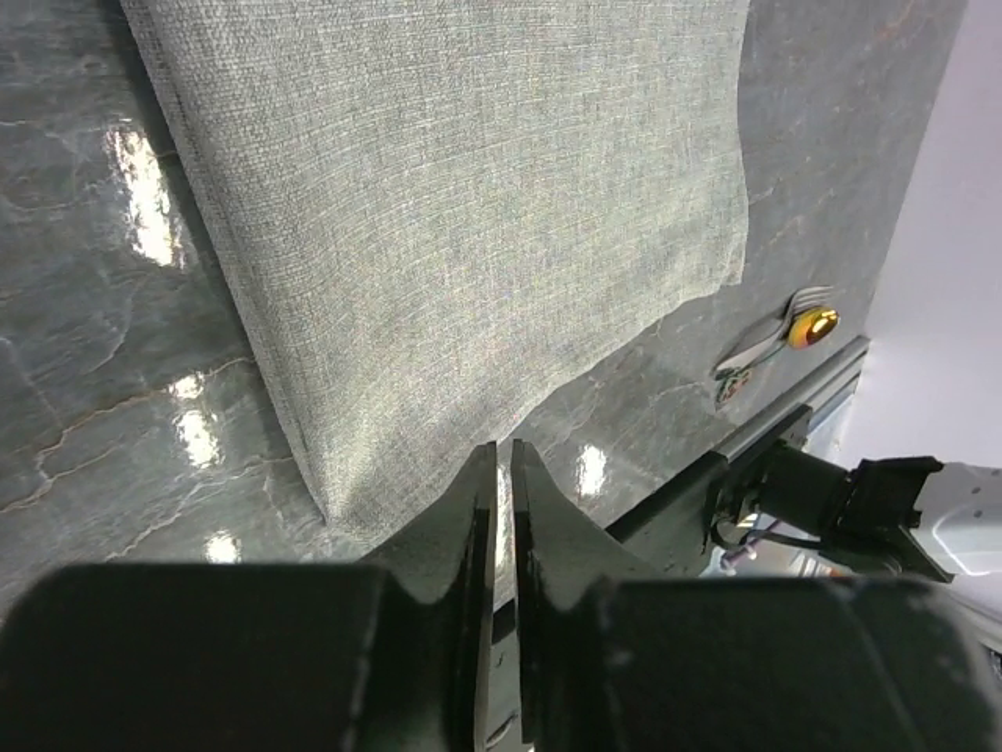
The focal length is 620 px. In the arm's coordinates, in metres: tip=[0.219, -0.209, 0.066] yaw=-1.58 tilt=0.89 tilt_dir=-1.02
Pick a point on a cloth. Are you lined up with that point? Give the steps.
Cloth: at (457, 196)
Spot straight below the gripper: (362, 380)
Offset right in the picture: about 0.040 m
Offset up in the picture: about 0.050 m
Picture right, in the arm's axes = (cos(yaw), sin(yaw)) = (cos(-1.58), sin(-1.58)) = (-0.009, -1.000)
Picture up, in the arm's axes = (-sin(yaw), cos(yaw)) = (1.000, -0.009)
Move = offset right * picture right + offset up * picture up = 0.040 * (-0.009, -1.000) + 0.050 * (1.000, -0.009) = (0.050, -0.040) m
New position = tip + move = (0.219, -0.209) + (0.050, -0.040) = (0.269, -0.249) m
Distance to move = sqrt(0.050^2 + (-0.040)^2) = 0.064 m
Lined up (within 0.02 m)? 0.064 >= 0.02, so no
